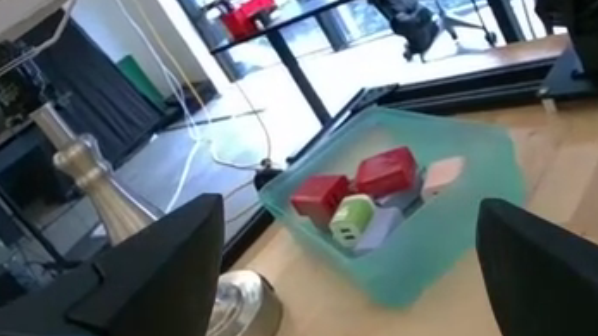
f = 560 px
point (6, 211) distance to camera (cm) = 333
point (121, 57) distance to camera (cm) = 528
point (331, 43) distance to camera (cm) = 440
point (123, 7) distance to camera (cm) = 514
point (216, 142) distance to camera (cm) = 430
